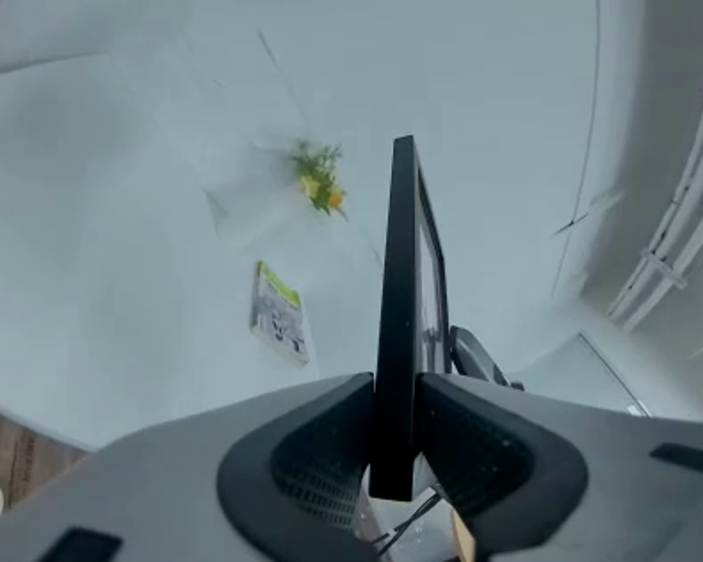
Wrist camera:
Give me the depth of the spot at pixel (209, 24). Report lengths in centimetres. Depth: 38.6 centimetres.
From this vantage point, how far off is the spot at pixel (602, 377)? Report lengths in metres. Estimated at 1.739 metres.
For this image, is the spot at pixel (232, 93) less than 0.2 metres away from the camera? Nope
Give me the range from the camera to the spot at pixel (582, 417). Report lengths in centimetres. Close to 5.8 centimetres.
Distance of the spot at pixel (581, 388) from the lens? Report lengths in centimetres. It's 180.3 centimetres away.
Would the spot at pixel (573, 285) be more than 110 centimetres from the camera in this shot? Yep
